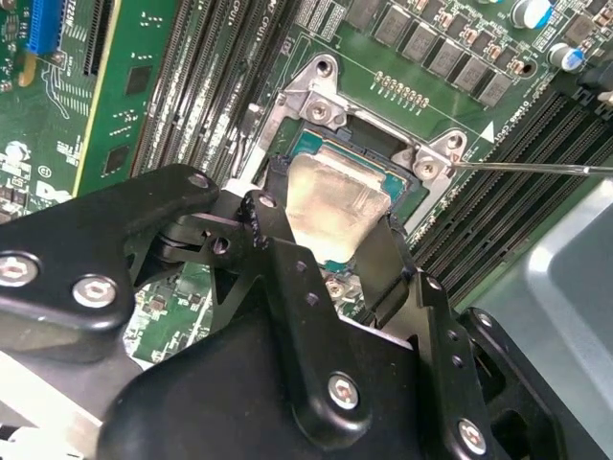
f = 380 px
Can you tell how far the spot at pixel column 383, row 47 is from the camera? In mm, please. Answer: Looks like 125 mm.
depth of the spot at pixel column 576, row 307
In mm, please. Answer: The spot at pixel column 576, row 307 sits about 144 mm away.
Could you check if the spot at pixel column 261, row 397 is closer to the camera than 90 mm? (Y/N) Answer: Y
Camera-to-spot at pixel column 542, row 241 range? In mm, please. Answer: The depth is 166 mm.
